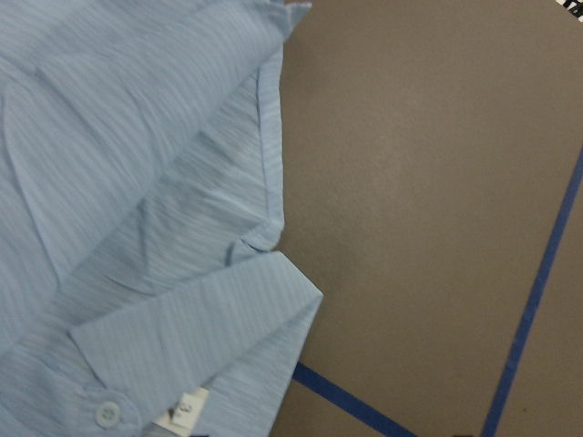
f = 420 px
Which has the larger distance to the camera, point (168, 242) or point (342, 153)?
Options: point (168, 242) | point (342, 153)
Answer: point (342, 153)
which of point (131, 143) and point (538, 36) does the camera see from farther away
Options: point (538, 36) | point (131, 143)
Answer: point (538, 36)
